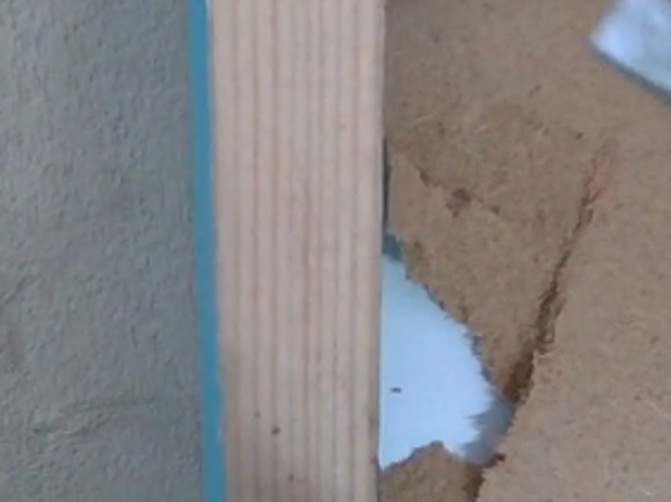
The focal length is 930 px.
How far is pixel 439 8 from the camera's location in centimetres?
8.5

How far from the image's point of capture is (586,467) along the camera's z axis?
0.312 feet

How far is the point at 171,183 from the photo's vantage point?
0.091 m

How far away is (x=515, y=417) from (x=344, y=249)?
0.029 meters

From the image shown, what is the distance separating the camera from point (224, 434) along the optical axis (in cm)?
7.7

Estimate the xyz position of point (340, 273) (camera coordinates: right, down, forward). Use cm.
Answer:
(0.0, 0.2, 7.6)

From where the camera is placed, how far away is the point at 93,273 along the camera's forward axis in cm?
9.1

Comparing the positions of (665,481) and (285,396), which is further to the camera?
(665,481)

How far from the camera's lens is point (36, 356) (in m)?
0.091

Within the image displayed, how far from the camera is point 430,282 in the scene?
8.9 centimetres

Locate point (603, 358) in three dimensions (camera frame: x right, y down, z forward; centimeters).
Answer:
(2.7, 1.1, 9.4)

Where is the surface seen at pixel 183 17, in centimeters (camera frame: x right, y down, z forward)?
(-1.4, -2.2, 8.8)

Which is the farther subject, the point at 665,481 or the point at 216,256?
the point at 665,481

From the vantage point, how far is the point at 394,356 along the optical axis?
3.55 inches

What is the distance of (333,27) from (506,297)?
0.107 ft

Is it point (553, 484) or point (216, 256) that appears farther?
point (553, 484)

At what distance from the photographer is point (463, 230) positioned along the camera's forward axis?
0.089m

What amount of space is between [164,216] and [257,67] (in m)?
0.024
